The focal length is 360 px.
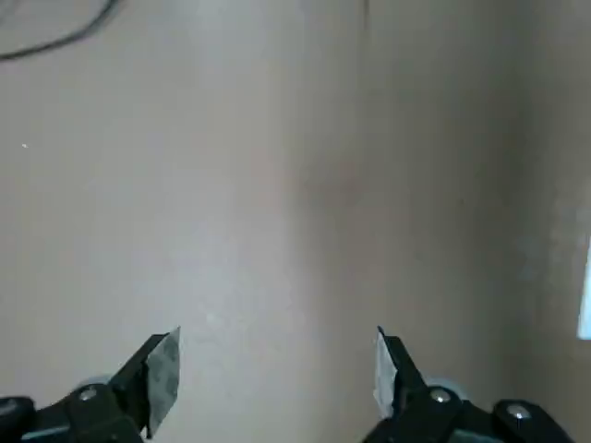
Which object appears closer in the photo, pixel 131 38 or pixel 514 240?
pixel 131 38

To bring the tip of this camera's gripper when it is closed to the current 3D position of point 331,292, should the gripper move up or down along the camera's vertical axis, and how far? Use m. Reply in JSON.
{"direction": "down", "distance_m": 0.034}

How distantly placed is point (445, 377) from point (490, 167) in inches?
11.11

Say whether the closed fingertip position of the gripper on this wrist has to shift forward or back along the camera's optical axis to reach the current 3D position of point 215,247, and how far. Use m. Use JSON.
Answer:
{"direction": "forward", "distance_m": 0.299}

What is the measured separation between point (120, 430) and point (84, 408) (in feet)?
0.071

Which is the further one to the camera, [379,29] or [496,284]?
[496,284]

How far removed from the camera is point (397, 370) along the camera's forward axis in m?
0.112

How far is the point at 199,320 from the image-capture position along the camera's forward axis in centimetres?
46.4

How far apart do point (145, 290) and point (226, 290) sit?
0.343 ft

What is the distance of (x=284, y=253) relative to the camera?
0.458 m

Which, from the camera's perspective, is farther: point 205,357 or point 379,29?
point 205,357

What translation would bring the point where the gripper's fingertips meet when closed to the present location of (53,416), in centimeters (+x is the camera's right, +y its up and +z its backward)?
(-5.8, -0.1, 6.0)

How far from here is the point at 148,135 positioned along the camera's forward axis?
0.441 meters

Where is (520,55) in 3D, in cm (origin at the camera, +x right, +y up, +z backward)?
(27.7, 21.2, -44.0)

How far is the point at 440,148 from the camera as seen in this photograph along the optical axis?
0.449 meters

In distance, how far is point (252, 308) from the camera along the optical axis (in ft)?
1.522

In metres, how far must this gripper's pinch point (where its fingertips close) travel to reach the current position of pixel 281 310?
0.315

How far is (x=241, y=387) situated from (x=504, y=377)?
0.354 metres

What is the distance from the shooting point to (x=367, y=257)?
0.460 meters

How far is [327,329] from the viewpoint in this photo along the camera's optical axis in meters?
0.468

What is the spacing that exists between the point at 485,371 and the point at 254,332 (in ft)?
1.030

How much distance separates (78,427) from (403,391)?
3.37 inches

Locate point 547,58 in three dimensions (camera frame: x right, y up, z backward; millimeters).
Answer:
(310, 209, -441)

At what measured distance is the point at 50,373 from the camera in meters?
0.466

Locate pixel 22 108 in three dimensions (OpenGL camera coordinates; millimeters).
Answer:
(-336, 145, -435)
